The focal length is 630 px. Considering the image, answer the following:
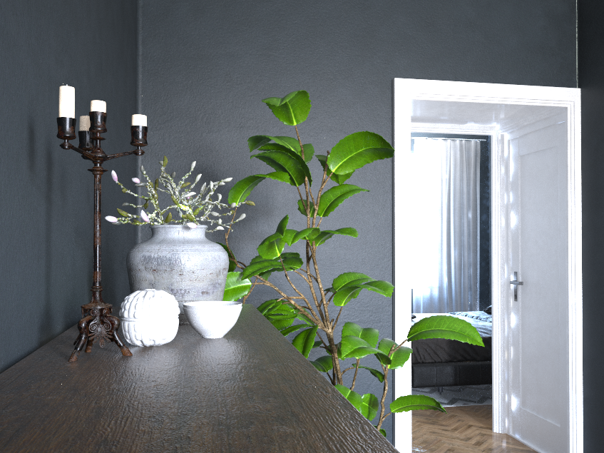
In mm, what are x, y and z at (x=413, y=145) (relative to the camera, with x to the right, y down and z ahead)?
(1507, -1100, 8525)

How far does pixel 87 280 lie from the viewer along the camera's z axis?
1.78m

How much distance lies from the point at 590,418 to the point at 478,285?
494 centimetres

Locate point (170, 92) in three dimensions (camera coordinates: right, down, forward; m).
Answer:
(-0.68, -0.69, 3.30)

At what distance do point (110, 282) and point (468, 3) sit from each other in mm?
2556

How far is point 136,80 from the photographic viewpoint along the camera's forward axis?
3256mm

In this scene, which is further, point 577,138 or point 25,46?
point 577,138

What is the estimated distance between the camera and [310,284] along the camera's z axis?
2.34 m

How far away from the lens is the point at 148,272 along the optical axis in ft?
4.77

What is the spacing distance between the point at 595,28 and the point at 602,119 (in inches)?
20.8

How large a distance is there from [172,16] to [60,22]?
1994 millimetres

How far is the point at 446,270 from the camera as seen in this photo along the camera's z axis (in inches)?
327

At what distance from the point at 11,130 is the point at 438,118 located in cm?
359

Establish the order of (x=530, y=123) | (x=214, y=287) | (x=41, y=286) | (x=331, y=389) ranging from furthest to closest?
(x=530, y=123) > (x=214, y=287) > (x=41, y=286) > (x=331, y=389)

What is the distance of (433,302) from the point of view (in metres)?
8.23

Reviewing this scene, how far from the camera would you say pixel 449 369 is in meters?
5.32

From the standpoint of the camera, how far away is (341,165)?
227 cm

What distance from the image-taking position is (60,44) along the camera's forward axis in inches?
55.9

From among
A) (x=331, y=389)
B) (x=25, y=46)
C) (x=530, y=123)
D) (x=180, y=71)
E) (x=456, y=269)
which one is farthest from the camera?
(x=456, y=269)

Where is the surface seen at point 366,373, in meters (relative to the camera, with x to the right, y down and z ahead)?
(0.35, 0.80, 3.43)

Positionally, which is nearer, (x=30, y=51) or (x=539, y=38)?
(x=30, y=51)

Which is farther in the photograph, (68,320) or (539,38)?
(539,38)

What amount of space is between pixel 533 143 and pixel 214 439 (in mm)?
4036
